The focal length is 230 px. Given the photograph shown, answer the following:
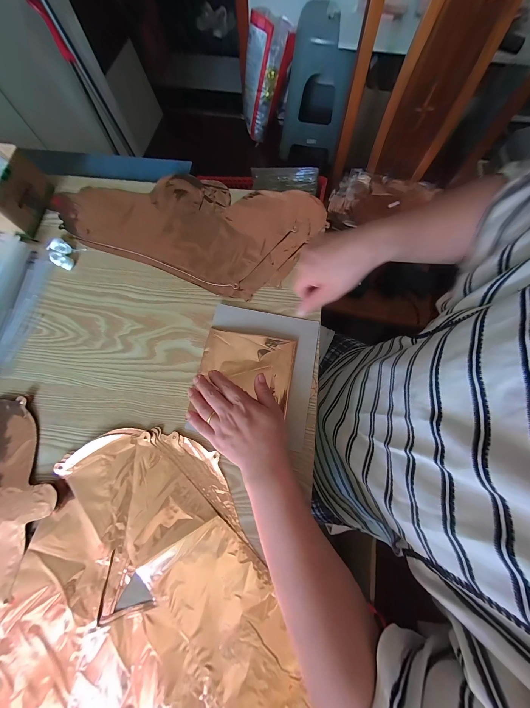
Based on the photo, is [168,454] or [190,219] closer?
[168,454]

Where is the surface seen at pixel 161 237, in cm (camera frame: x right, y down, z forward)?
(-18.5, -20.7, 41.0)

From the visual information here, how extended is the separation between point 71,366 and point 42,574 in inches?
10.21

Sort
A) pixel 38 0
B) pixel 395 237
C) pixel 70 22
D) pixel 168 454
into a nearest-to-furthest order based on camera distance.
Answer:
pixel 395 237
pixel 168 454
pixel 38 0
pixel 70 22

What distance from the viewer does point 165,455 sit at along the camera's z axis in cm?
31.4

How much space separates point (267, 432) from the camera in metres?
0.27

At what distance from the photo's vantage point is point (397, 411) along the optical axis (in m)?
0.26

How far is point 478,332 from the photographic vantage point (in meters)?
0.20

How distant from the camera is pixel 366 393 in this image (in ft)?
1.09

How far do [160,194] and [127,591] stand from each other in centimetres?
60.6

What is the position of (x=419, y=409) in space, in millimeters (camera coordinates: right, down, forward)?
(149, 53, 223)

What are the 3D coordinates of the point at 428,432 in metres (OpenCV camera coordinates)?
(0.147, 0.071, 0.207)

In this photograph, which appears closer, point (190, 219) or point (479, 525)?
point (479, 525)

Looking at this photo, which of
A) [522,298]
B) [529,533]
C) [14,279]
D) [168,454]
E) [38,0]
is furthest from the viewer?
[38,0]

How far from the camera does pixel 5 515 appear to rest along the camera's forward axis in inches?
11.44

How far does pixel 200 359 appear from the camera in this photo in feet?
1.15

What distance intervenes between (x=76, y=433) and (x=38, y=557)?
14.5 centimetres

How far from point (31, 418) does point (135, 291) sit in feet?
0.77

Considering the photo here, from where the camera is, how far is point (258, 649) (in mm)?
251

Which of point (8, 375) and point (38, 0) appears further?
point (38, 0)

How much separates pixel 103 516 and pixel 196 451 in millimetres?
136

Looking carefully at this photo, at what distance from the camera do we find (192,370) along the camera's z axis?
346mm

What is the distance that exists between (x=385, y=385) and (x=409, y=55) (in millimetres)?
897
